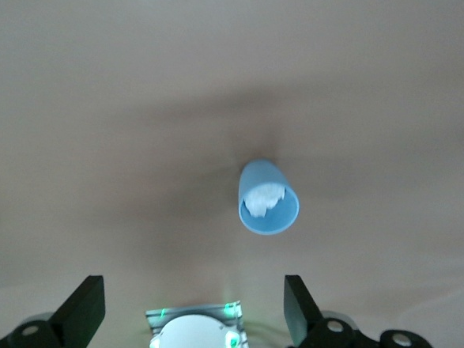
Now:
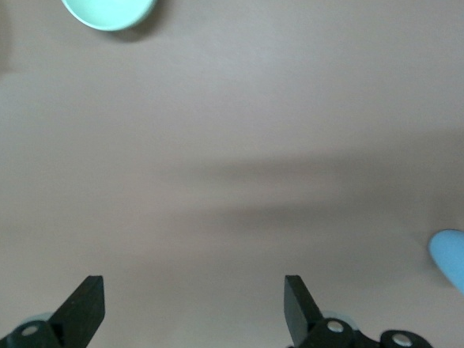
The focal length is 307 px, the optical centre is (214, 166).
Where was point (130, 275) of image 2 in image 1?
[185, 197]
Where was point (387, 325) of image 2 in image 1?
[443, 206]
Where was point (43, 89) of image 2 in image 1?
out of view
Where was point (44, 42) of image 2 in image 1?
out of view
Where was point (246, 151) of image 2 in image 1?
[308, 40]
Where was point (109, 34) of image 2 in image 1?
out of view
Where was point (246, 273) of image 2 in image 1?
[307, 176]
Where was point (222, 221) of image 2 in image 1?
[282, 124]
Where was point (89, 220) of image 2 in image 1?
[135, 144]
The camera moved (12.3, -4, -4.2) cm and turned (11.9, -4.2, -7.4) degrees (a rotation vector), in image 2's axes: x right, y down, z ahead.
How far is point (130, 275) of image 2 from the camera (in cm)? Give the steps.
In image 1: (185, 197)
Lens distortion: small
Without the rotation = (185, 197) rotated by (-11.9, 4.2, 7.4) degrees = (199, 261)
Shift in x = 199 - 130 = 69 px
Pixels from centre = 199 - 214 = -15 px
Depth = (focal length * move right - pixels from centre * move ahead) / shift = (307 * 12.3 - (-15) * (-4.2)) / 69 = (3776.1 - 63) / 69 = 3713.1 / 69 = 53.8 cm
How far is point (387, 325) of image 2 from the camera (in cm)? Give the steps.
In image 1: (443, 206)
Lens distortion: small
Without the rotation = (443, 206) rotated by (-11.9, 4.2, 7.4) degrees = (484, 314)
Shift in x = 484 - 387 = 97 px
Pixels from centre = 484 - 214 = 270 px
Depth = (focal length * move right - pixels from centre * move ahead) / shift = (307 * 12.3 - 270 * (-4.2)) / 97 = (3776.1 - (-1134)) / 97 = 4910.1 / 97 = 50.6 cm
